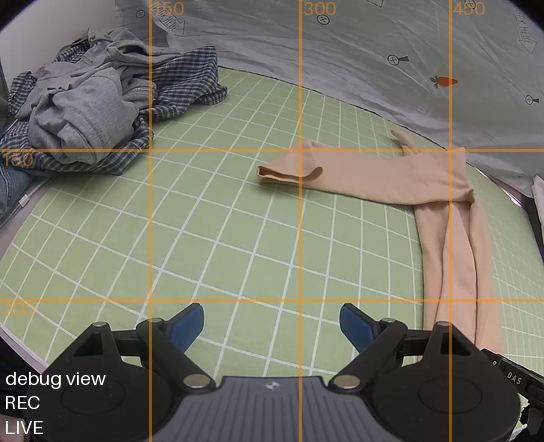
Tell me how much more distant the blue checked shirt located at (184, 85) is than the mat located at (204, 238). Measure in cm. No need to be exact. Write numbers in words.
ten centimetres
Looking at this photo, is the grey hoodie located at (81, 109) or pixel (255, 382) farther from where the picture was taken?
the grey hoodie located at (81, 109)
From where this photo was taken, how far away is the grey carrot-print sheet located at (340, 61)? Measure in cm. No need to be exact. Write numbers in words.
forty-seven centimetres
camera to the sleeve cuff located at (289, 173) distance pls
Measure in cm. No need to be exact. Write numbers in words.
twenty-eight centimetres
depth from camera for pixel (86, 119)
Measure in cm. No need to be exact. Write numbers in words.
nineteen centimetres
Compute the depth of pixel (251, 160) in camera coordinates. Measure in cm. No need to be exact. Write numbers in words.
thirty-two centimetres
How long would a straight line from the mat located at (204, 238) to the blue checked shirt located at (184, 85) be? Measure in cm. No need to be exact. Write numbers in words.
twenty-nine centimetres
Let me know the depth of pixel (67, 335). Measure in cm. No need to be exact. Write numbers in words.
sixteen centimetres
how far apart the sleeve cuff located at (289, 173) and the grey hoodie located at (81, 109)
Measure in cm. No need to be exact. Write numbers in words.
twenty-six centimetres
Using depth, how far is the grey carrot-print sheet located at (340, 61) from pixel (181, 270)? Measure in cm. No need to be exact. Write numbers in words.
fifty-nine centimetres
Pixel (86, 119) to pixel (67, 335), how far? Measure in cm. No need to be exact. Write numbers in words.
twenty-two centimetres
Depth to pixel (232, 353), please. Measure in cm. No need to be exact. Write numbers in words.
nineteen centimetres
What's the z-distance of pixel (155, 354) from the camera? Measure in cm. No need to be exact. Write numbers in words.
seven centimetres
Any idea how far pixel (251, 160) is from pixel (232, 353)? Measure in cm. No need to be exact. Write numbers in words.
twenty-four centimetres
